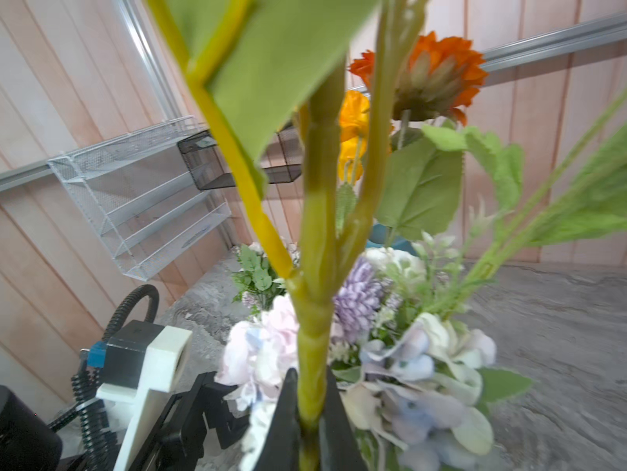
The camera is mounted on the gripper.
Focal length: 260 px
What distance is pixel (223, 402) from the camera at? 24.5 centimeters
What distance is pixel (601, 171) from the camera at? 11.7 centimeters
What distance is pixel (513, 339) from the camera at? 43.6 centimeters
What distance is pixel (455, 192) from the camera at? 19.8 centimeters
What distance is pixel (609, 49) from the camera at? 39.6 centimeters
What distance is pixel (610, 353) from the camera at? 39.0 centimeters
